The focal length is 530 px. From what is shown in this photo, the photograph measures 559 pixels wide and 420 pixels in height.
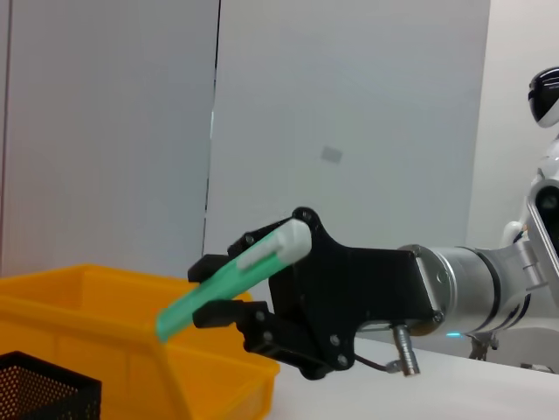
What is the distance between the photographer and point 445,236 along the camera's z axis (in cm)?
78.5

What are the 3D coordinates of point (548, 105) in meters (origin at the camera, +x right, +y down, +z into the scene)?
(0.968, -0.377, 1.891)

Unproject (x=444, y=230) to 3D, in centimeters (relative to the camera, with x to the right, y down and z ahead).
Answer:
(25.0, 2.7, 78.5)

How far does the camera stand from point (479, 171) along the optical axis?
2443 millimetres

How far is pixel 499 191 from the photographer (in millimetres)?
2418

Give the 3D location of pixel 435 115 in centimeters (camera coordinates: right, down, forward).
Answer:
(23.5, -14.2, 77.9)

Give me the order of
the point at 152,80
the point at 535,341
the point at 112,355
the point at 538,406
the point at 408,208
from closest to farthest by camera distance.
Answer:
the point at 112,355, the point at 538,406, the point at 152,80, the point at 408,208, the point at 535,341

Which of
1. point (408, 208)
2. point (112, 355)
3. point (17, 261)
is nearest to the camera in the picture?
point (112, 355)

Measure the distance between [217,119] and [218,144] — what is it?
0.134 ft

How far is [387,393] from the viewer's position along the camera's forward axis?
585 millimetres

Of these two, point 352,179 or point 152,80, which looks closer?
point 152,80

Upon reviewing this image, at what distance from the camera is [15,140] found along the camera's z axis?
0.497 meters

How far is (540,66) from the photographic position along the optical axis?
2354mm

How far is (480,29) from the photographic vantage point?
757 mm

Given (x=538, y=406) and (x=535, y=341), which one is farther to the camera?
(x=535, y=341)

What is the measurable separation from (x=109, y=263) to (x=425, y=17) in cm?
55.3

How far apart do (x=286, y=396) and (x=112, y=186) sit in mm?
314

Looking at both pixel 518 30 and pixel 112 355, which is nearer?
pixel 112 355

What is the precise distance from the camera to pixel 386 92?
31.23 inches

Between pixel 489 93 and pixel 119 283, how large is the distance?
89.90 inches

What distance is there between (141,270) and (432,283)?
1.583 feet

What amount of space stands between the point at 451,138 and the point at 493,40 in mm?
1896

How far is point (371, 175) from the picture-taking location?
2.647 ft
